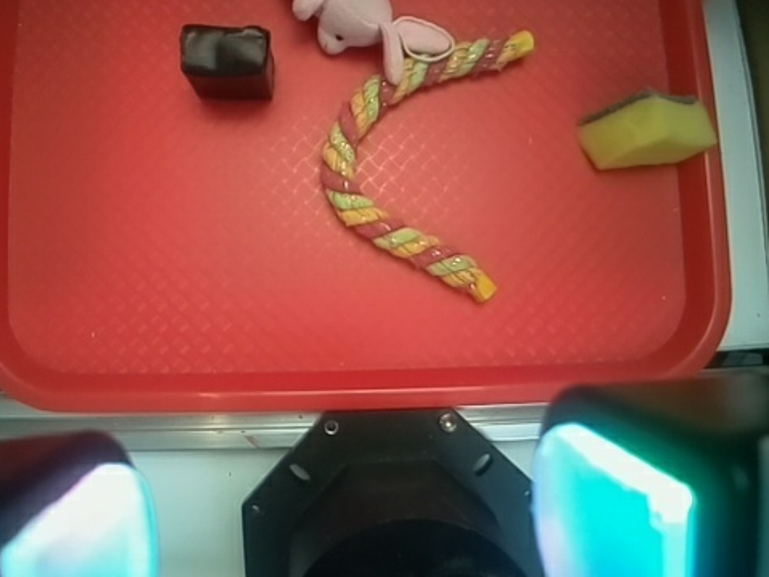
If an object sitting exactly at the photo's centre swapped places with the box at column 228, row 60, which way would that object move, right or left? Answer in JSON.
Answer: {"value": "left"}
Which border of the frame, left or right, lies nearest the box at column 228, row 60? Answer in JSON.
Answer: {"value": "left"}
